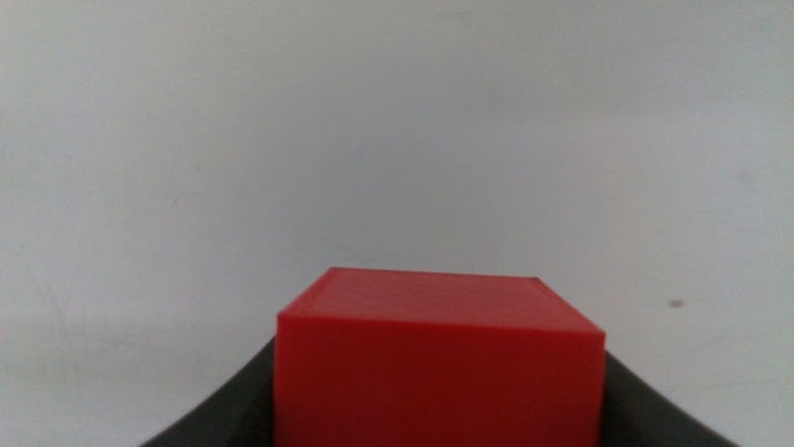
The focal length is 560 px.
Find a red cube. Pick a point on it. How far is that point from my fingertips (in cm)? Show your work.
Where the fingertips would meet: at (428, 371), depth: about 11.9 cm
Red cube: at (431, 359), depth: about 9.5 cm
Forward = object depth - fingertip depth = 9.5 - 11.9 = -2.4 cm
Right of the fingertips: about -0.1 cm
Down from the fingertips: about -0.8 cm
Total distance = sqrt(forward^2 + right^2 + down^2) = sqrt((-2.4)^2 + (-0.1)^2 + (-0.8)^2) = 2.5 cm
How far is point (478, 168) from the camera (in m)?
0.253
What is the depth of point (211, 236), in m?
0.271
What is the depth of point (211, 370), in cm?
27.0
